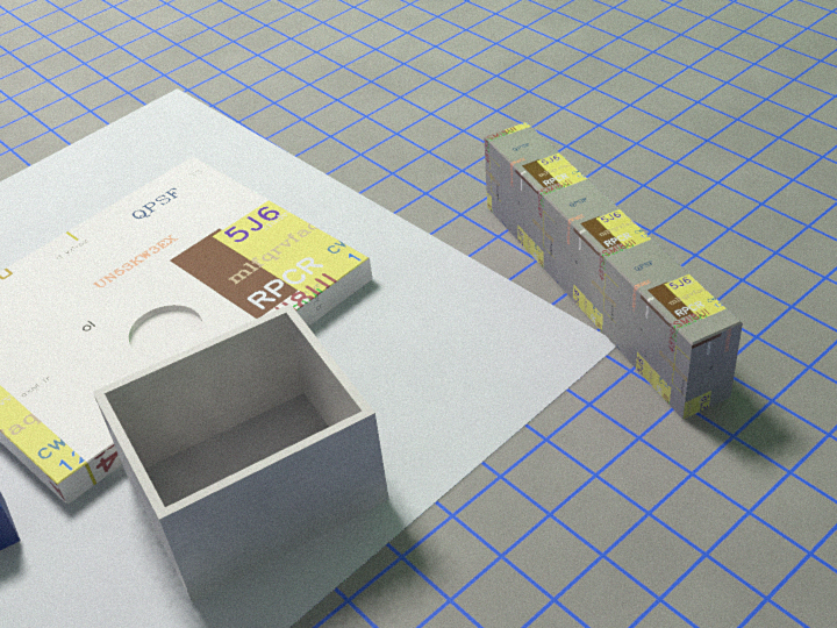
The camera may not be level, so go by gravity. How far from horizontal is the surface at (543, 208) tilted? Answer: 90°
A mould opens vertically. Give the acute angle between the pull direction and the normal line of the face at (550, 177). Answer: 0°
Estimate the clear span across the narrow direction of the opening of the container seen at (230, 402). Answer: 0.066 m
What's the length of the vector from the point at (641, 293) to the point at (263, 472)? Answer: 0.174 m
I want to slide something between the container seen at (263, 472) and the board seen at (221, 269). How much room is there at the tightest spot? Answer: 0.007 m
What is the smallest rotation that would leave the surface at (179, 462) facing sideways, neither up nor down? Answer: 90°
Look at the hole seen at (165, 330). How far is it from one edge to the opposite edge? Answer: 0.035 m
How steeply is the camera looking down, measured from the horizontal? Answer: 43°
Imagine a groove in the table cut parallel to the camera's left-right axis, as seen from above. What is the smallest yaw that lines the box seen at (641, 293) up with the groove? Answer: 64°
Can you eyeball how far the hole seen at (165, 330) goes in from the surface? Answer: 0.003 m
